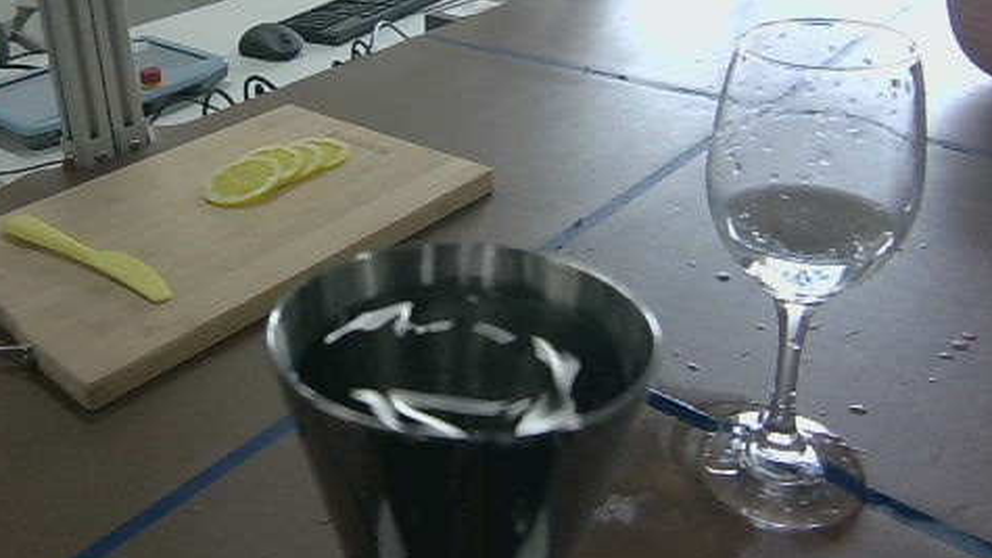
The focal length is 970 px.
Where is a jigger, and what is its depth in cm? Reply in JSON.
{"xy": [458, 477], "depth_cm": 17.7}
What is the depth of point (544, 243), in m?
0.63
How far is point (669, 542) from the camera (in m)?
0.40
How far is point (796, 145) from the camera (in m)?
0.35
